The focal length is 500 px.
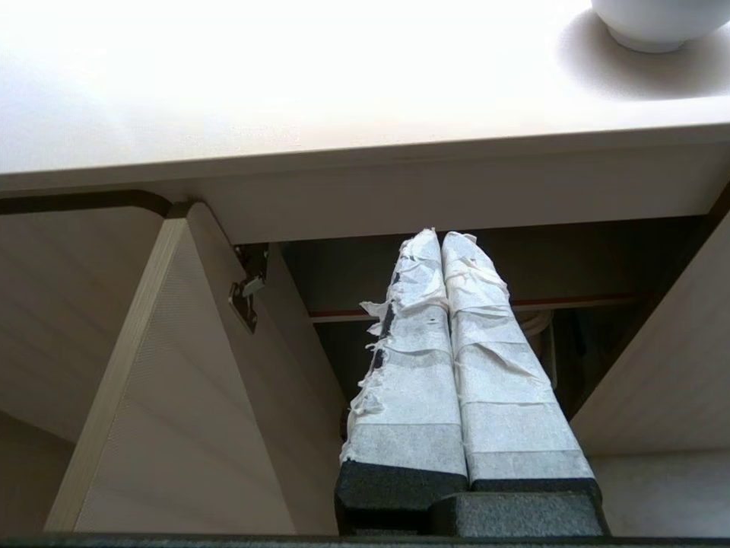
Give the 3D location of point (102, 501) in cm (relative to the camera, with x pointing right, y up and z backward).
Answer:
(-13.1, -11.4, -25.2)

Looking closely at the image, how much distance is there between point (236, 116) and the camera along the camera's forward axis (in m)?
0.328

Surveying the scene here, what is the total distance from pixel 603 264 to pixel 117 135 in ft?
2.127

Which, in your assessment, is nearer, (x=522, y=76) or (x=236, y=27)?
(x=522, y=76)

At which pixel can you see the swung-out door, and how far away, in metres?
(171, 396), 0.311 metres

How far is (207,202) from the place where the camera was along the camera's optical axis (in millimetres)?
352

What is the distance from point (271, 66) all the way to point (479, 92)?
14.6 centimetres

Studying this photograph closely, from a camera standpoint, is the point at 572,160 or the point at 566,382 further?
the point at 566,382

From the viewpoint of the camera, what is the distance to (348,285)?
738 mm

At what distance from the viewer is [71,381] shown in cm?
60.9

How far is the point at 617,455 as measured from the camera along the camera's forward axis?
99.8cm

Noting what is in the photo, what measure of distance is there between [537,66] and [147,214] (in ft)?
0.927

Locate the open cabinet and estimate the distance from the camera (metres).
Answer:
[561, 266], 0.722 metres

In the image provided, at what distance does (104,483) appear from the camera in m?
0.253

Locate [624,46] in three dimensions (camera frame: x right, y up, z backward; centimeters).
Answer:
(17.9, 15.7, -33.0)

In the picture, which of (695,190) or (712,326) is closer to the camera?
(695,190)

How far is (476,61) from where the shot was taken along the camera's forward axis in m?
0.335

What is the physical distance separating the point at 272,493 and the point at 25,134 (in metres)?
0.379

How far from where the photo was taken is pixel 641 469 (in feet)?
3.207
